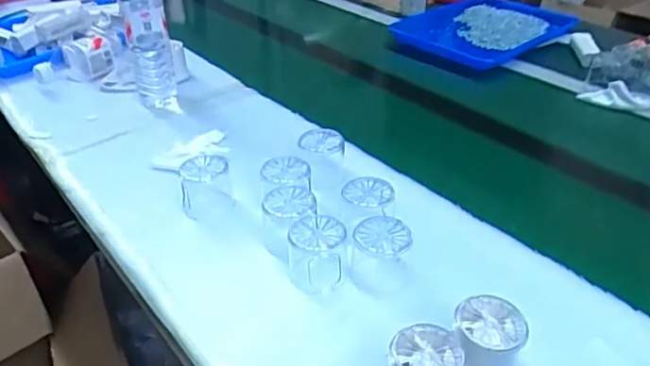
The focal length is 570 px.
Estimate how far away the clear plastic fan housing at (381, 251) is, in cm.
56.0
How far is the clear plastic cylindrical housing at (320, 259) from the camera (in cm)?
55.5
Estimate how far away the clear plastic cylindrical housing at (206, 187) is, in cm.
66.3
